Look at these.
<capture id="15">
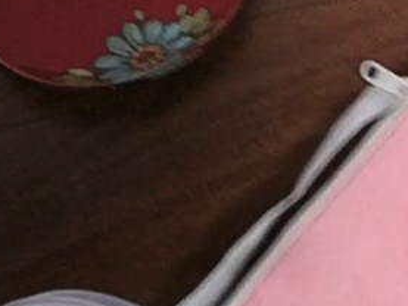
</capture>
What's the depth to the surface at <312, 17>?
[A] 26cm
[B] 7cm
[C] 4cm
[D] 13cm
[A] 26cm
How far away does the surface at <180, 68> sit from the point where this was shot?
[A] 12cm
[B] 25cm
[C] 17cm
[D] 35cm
[B] 25cm
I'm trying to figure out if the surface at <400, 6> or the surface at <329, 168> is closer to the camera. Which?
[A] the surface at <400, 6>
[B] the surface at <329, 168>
[B] the surface at <329, 168>
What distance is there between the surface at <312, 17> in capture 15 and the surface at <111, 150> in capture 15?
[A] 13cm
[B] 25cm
[A] 13cm
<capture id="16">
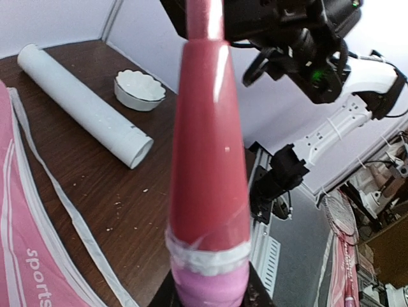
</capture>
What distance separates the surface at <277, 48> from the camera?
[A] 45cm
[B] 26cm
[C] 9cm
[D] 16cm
[D] 16cm
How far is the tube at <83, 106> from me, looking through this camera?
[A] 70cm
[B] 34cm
[B] 34cm
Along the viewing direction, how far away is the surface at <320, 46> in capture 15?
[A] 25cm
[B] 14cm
[A] 25cm
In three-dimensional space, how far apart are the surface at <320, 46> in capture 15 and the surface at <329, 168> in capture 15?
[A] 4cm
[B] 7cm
[B] 7cm
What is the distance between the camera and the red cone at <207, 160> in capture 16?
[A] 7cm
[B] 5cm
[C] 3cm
[B] 5cm
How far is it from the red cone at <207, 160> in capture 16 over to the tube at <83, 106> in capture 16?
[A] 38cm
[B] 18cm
[A] 38cm
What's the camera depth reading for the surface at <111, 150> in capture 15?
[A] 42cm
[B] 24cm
[B] 24cm
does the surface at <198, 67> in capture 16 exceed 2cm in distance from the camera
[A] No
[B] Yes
[B] Yes
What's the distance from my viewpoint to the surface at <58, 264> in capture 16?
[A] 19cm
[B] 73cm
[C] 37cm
[A] 19cm
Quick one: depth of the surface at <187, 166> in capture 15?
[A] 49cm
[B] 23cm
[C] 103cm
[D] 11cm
[B] 23cm
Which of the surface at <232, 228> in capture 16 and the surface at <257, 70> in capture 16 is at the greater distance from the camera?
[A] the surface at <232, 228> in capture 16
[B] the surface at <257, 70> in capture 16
[B] the surface at <257, 70> in capture 16
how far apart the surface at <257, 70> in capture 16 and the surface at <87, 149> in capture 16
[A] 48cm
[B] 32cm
[B] 32cm
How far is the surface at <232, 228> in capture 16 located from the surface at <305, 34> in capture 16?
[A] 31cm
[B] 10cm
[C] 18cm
[C] 18cm
